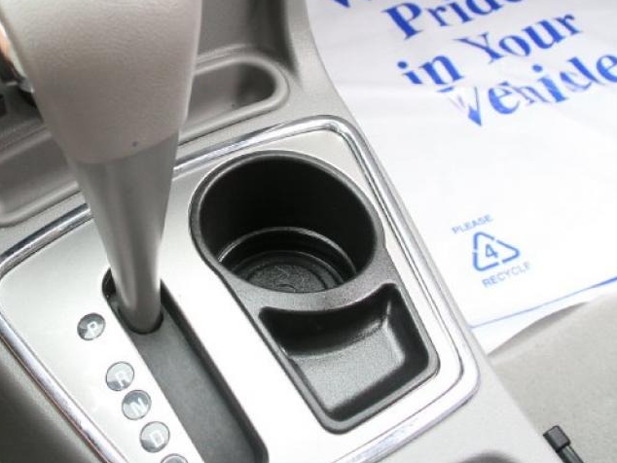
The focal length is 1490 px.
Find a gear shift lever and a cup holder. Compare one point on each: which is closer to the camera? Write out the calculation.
Gear shift lever: at (102, 63), depth ≈ 50.5 cm
Cup holder: at (314, 282), depth ≈ 73.7 cm
Depths: 50.5 < 73.7
Answer: gear shift lever
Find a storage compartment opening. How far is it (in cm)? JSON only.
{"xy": [52, 174], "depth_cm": 74.3}
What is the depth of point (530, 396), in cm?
83.0
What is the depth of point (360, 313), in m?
0.687
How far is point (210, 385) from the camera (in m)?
0.667
